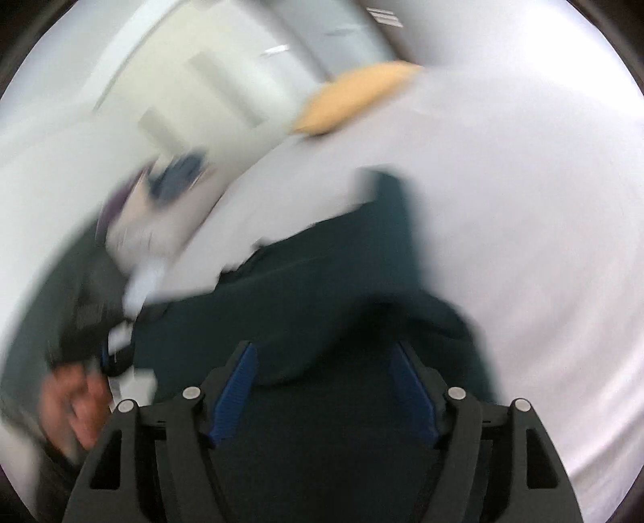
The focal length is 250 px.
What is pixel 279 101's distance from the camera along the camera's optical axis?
6.392 ft

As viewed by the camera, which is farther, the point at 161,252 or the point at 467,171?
the point at 161,252

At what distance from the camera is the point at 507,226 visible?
133mm

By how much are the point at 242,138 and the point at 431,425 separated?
249.4 cm

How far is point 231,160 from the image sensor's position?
6.875ft

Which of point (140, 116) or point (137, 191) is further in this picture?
point (140, 116)

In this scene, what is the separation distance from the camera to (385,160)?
315 mm

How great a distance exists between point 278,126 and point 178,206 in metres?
1.520

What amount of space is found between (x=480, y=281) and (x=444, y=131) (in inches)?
10.15

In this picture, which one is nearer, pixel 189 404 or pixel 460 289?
pixel 189 404

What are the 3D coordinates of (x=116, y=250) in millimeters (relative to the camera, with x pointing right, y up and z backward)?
(-1255, 159, -1112)

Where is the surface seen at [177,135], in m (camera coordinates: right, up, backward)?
(-1.420, 1.373, -1.825)

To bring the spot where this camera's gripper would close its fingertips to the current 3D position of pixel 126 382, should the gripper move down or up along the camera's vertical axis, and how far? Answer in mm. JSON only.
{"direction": "down", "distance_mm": 244}

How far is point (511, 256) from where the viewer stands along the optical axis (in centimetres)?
12.1

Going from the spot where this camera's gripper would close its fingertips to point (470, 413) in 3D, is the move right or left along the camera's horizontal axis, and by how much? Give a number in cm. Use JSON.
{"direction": "right", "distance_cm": 4.6}

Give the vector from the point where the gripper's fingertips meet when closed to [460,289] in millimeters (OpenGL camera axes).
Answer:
(82, 28, -5)

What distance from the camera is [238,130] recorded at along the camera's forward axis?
1946 mm

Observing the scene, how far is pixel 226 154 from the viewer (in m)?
2.050

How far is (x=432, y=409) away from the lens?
0.066 m

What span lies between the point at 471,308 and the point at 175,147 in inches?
105.94

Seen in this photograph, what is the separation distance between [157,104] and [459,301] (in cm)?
273.5

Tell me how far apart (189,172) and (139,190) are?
0.304 meters

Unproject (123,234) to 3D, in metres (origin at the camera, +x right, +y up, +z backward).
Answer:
(-1.083, 0.227, -1.011)

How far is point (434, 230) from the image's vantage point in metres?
0.178

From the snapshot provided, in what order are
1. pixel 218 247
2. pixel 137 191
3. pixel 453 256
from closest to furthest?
1. pixel 453 256
2. pixel 218 247
3. pixel 137 191

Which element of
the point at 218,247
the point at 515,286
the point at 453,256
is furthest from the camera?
the point at 218,247

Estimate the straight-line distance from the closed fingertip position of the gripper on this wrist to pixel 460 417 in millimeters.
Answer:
82
